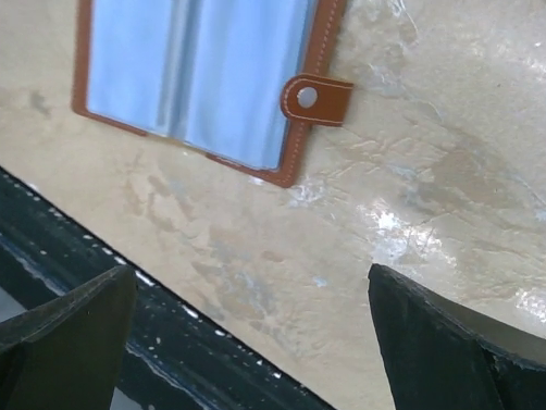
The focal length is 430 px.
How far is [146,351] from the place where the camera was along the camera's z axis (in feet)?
1.04

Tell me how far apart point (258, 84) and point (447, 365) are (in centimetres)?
16.8

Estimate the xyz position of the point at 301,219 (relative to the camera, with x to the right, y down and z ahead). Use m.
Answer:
(0.016, 0.008, 0.243)

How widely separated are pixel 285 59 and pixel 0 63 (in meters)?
0.24

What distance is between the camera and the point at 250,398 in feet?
0.94

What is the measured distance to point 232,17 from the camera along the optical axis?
21.9cm

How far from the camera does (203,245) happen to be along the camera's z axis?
276mm

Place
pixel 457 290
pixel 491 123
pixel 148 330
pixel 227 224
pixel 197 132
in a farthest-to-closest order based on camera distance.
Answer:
pixel 148 330, pixel 227 224, pixel 197 132, pixel 457 290, pixel 491 123

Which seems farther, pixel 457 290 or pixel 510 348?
pixel 457 290

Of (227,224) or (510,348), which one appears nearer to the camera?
(510,348)

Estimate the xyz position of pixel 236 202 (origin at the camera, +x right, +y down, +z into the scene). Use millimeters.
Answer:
(-22, -1, 258)

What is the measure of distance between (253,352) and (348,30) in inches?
7.88

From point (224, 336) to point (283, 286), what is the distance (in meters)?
0.06

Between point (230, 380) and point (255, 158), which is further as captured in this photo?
point (230, 380)

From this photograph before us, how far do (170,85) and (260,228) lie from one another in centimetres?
9.7

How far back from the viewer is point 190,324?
11.55 inches

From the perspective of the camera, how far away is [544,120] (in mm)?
186

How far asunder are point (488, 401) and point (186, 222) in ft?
0.74

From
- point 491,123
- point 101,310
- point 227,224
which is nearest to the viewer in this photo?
point 101,310

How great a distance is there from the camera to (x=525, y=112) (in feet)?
0.62

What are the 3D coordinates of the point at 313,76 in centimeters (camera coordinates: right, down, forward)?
(1.7, -5.6, 18.9)

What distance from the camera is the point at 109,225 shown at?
1.009 ft

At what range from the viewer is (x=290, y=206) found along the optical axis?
0.24m
